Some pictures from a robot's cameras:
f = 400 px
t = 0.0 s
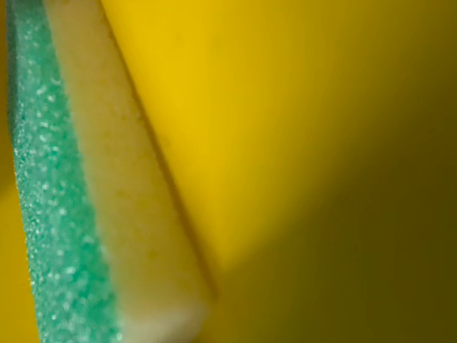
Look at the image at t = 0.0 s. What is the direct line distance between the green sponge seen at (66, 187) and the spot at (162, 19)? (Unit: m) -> Approximately 0.034 meters.
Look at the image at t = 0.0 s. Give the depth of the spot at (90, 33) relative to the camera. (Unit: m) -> Approximately 0.092 meters.
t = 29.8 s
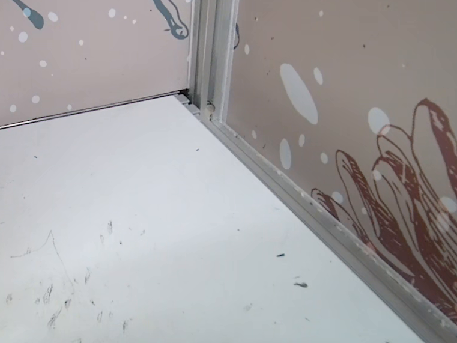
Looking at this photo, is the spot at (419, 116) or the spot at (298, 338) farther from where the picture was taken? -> The spot at (419, 116).
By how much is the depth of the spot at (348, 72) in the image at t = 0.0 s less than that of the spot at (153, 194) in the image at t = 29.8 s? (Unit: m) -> 0.295 meters.
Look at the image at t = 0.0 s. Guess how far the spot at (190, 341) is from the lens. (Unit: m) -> Approximately 0.077 meters.
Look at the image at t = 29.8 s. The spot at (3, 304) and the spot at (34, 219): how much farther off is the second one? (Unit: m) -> Approximately 0.067 meters.
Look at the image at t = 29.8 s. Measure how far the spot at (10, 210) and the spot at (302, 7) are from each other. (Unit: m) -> Approximately 0.299 meters.
